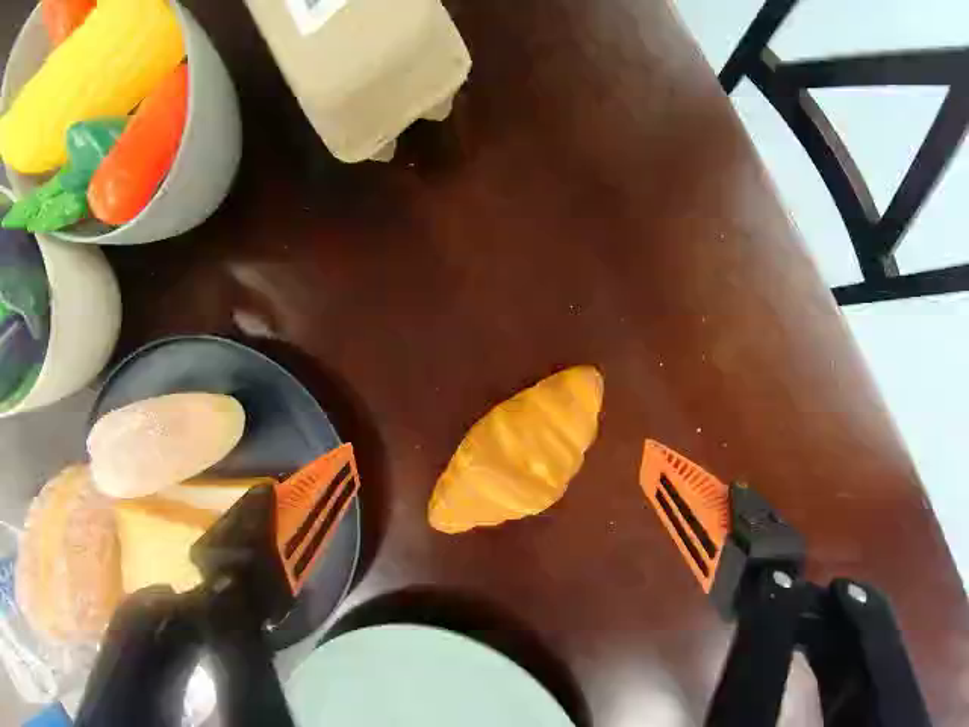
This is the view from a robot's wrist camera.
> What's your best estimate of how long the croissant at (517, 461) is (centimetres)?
11.6 cm
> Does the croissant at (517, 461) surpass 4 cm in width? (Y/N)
Y
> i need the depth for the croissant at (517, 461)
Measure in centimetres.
19.8 cm
